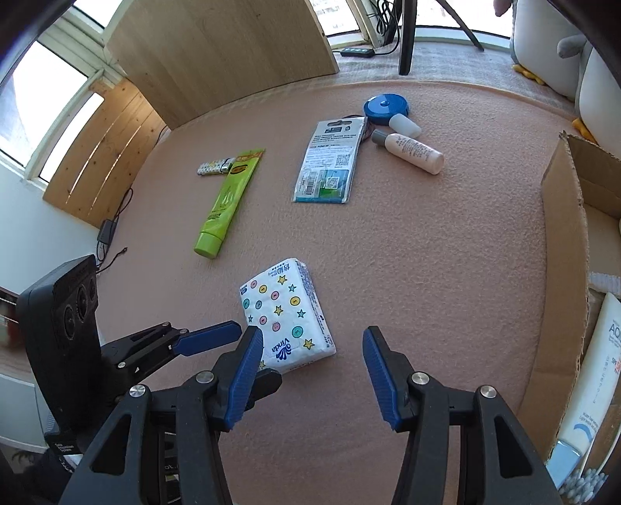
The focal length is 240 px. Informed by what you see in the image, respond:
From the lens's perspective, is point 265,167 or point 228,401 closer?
point 228,401

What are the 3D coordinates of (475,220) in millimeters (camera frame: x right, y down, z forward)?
(124, -37, 148)

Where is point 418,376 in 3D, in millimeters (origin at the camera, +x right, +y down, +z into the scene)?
(39, 39, 75)

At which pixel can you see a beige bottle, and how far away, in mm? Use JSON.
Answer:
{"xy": [411, 150], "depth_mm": 170}

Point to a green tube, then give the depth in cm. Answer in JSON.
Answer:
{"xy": [227, 202], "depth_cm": 25.5}

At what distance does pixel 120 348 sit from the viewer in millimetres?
140

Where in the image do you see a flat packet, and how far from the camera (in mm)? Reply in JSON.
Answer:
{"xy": [330, 163], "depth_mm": 214}

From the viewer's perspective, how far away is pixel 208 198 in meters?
0.30

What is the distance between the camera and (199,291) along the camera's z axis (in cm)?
24.9

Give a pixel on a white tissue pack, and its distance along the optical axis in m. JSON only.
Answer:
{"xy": [285, 315], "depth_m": 0.161}

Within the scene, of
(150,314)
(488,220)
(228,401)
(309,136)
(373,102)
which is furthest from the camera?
(150,314)

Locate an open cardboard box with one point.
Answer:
(563, 272)

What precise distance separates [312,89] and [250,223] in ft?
0.79

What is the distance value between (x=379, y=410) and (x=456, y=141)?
0.24 m

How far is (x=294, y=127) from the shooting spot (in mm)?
272

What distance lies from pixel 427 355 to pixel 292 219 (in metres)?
0.16

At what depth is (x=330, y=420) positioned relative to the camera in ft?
0.49

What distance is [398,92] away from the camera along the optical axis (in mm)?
221

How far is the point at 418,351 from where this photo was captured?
0.14 metres

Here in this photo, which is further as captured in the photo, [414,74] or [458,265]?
[414,74]

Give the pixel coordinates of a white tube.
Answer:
[594,369]

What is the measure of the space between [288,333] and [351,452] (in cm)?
10.3

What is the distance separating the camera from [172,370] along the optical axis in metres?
0.23
